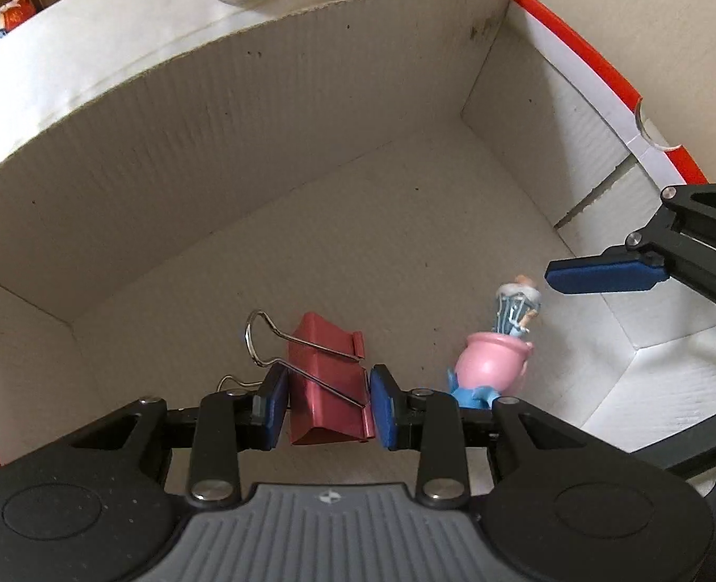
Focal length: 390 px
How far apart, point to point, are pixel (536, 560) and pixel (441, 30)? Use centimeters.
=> About 20 cm.
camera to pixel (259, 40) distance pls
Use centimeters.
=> I'd estimate 11 cm.
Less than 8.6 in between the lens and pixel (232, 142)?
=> Yes
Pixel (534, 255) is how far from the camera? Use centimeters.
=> The depth is 22 cm.
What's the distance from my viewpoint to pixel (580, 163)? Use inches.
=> Maybe 7 in.
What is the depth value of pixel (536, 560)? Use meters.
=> Looks like 0.04 m.
